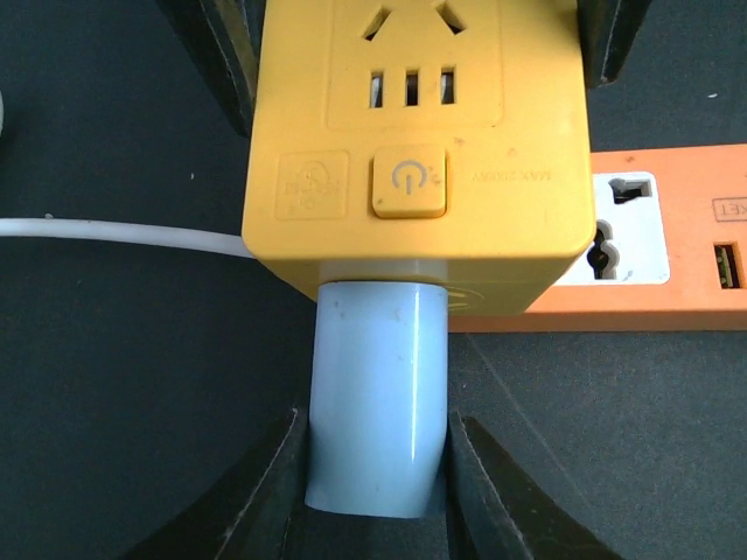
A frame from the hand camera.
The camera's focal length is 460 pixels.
distance from camera to the pale white plug = 8 cm
the pale white plug real-world length = 4 cm
est. distance the yellow adapter cube @ x=409, y=130 to the pale white plug @ x=379, y=398 = 5 cm
